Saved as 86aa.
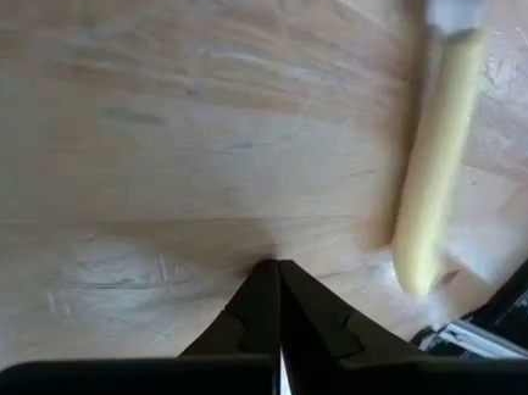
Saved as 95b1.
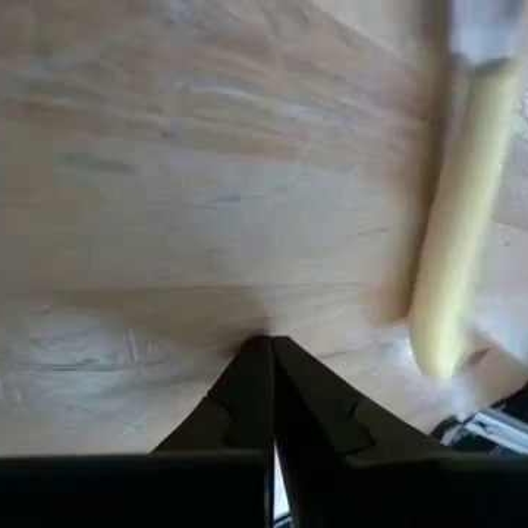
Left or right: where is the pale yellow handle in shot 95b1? Right
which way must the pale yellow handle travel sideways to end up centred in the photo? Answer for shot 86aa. Left
